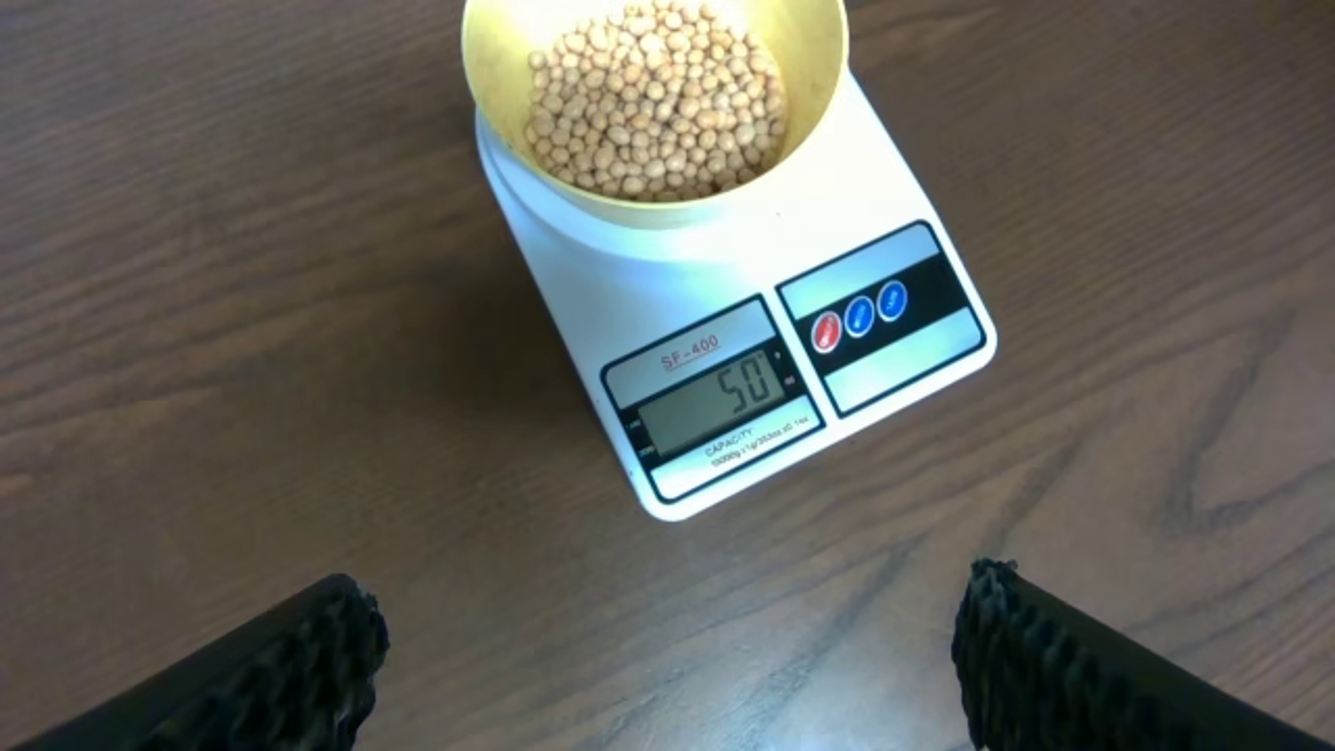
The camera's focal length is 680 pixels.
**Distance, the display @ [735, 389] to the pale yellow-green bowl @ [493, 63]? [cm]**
13.7

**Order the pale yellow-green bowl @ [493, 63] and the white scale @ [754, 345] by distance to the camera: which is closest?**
pale yellow-green bowl

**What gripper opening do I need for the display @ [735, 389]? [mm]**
20

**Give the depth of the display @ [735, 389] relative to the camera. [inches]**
9.8

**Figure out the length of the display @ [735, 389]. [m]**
0.052

